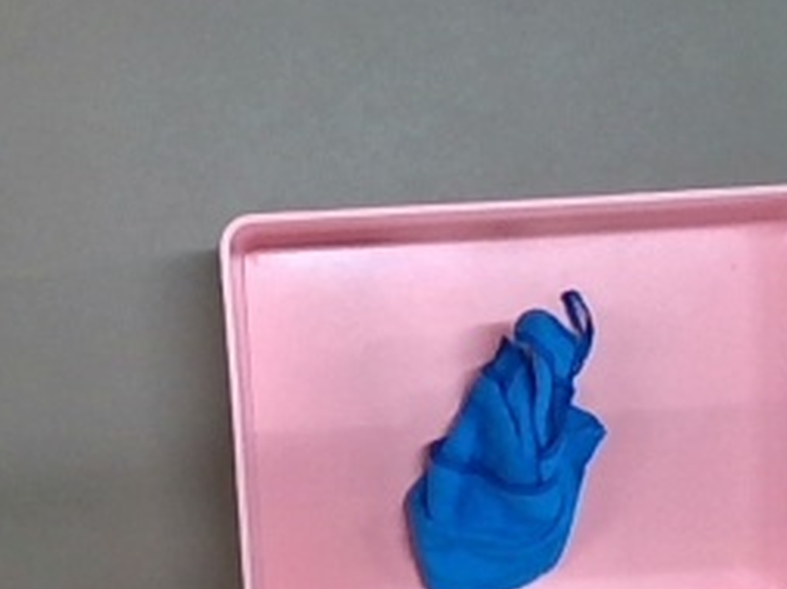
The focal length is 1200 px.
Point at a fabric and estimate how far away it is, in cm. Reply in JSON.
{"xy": [491, 506], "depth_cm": 63.3}
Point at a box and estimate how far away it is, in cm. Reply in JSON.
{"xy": [738, 559], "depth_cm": 66.4}
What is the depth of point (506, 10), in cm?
62.1
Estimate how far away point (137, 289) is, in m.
0.637
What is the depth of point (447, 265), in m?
0.639
